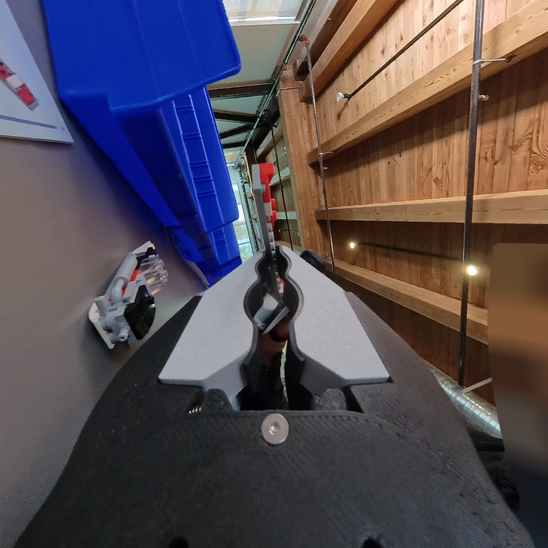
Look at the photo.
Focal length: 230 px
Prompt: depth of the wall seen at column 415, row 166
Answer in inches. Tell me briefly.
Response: 115.9 inches or so.

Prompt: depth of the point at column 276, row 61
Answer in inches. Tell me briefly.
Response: 170.7 inches or so.

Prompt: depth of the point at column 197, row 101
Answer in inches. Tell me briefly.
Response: 14.1 inches or so.

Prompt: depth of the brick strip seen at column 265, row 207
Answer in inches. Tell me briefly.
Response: 4.2 inches or so.

